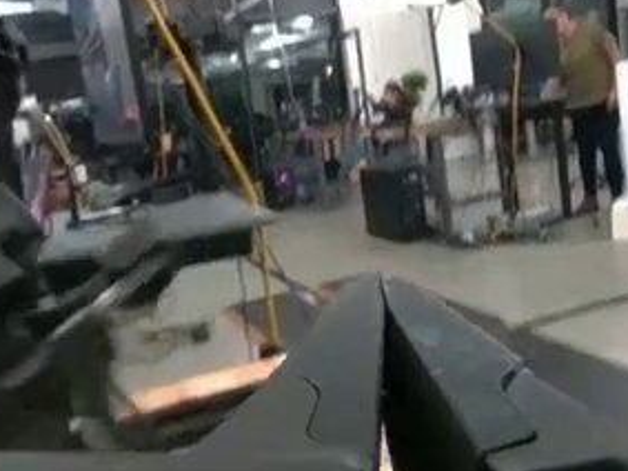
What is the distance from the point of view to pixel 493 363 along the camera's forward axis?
0.077 m

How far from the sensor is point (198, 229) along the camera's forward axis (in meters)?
1.143

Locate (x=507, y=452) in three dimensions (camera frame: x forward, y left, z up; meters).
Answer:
(0.062, -0.016, -0.018)

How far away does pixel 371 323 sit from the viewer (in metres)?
0.089

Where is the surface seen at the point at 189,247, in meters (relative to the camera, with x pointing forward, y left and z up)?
(1.127, 0.194, -0.017)

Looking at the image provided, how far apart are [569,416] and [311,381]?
0.024 meters

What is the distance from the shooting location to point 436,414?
7.8 centimetres

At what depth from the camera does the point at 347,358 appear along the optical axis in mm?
78

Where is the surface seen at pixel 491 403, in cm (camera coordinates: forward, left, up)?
(6.9, -1.7, -1.6)

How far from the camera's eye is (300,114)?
527.0 centimetres

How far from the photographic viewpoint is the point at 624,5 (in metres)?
4.892

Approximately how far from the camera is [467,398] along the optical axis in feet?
0.237

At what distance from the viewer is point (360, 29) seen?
5143 millimetres
